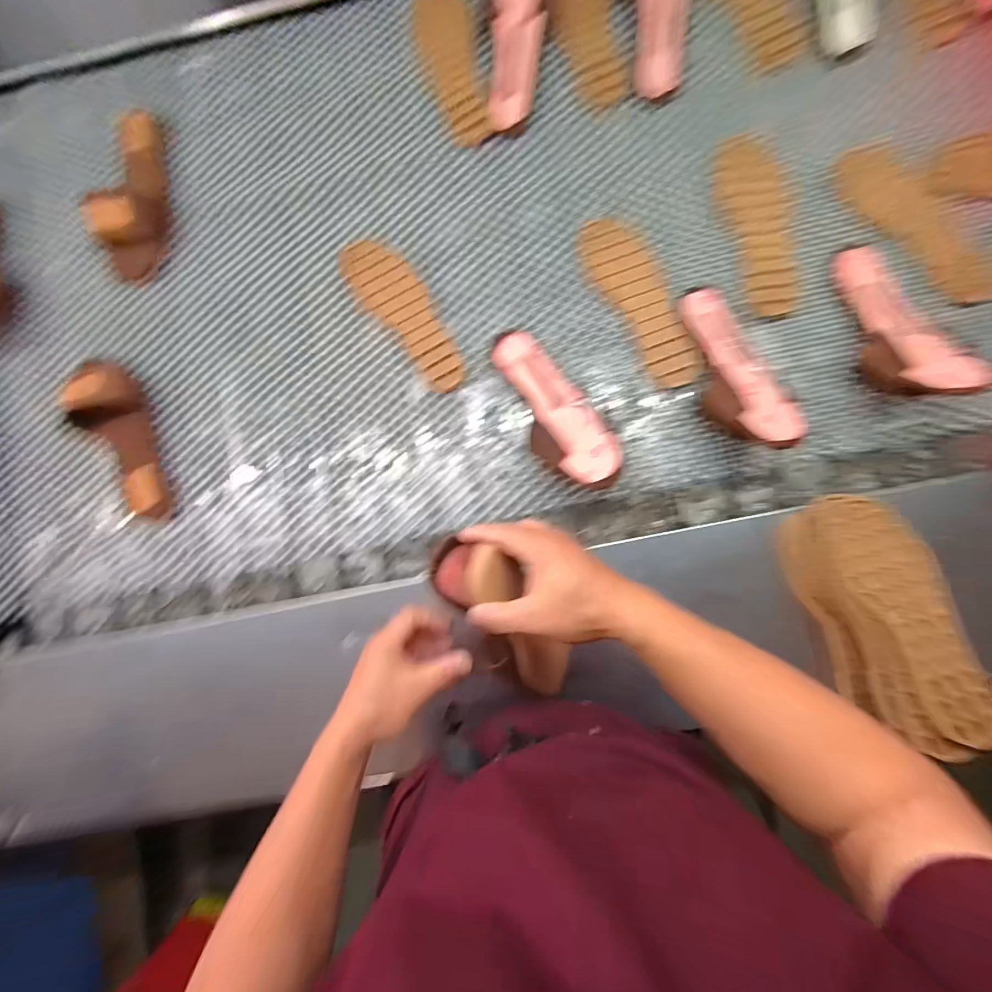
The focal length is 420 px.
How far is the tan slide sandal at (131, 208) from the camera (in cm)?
62.0
